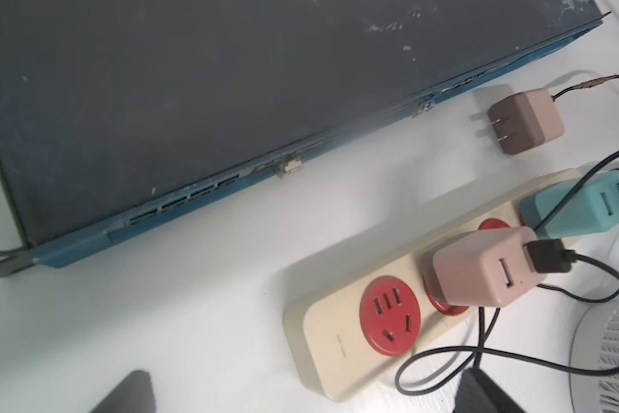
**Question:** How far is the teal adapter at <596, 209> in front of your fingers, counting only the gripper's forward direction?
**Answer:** 12 centimetres

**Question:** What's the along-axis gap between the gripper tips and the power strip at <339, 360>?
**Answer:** 6 centimetres

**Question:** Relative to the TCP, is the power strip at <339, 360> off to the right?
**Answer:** yes

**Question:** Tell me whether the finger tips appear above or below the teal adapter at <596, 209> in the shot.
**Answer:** below

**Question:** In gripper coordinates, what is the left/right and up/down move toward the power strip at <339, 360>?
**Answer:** 2 centimetres right, 7 centimetres down

